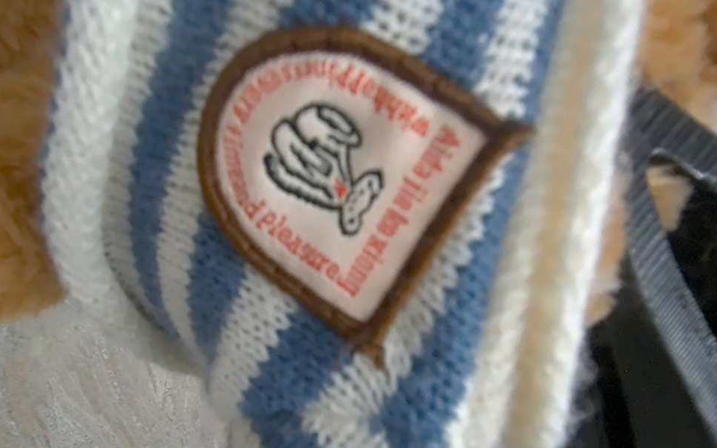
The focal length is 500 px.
Looking at this photo, what's the depth of the badge @ (354, 193)? Measure in cm. The depth of the badge @ (354, 193) is 6.0 cm.
distance camera the spot at (164, 444)
Measure in cm. The estimated depth of the spot at (164, 444) from the camera is 42.7 cm.
Depth of the spot at (681, 125) from the viewer? Measure in cm. The estimated depth of the spot at (681, 125) from the camera is 9.9 cm.
Is the spot at (656, 197) located more distant from the camera compared to the spot at (294, 260)? Return a boolean. True
Camera distance of the spot at (556, 109)? Measure in cm. From the lens, the spot at (556, 109) is about 6.3 cm away.
is the spot at (670, 48) nearer to camera compared to the spot at (300, 102)
Return a boolean. False
